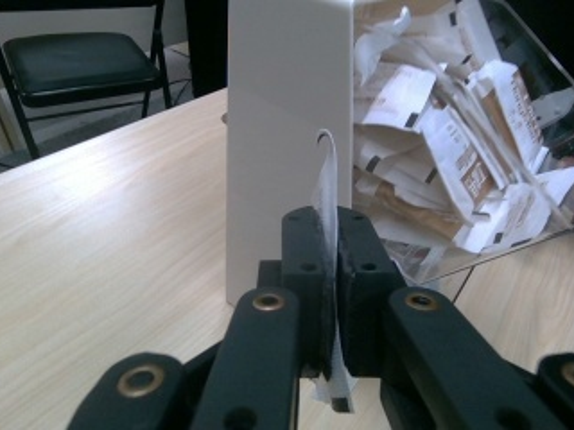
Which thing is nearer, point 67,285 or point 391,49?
point 391,49

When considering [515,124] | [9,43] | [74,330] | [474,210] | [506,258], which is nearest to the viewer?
[474,210]

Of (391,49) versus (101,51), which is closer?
(391,49)

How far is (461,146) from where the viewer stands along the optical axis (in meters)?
0.187

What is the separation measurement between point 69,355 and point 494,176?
0.307 m

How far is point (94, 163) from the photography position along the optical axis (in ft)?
1.475

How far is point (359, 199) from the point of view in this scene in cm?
19.8

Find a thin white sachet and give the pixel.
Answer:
(323, 192)

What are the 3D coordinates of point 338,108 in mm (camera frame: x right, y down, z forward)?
(22, -47, 171)

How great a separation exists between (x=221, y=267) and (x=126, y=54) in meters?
1.187

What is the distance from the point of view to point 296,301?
0.072 m

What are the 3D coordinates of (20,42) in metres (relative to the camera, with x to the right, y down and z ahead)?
(-0.855, -0.556, 1.235)

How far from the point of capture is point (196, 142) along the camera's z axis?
1.679ft

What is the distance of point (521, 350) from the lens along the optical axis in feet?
1.116

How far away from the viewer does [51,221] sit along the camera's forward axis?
379 mm

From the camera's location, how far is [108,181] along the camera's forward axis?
1.415 feet

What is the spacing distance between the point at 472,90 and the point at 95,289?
318mm

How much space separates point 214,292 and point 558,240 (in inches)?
16.05
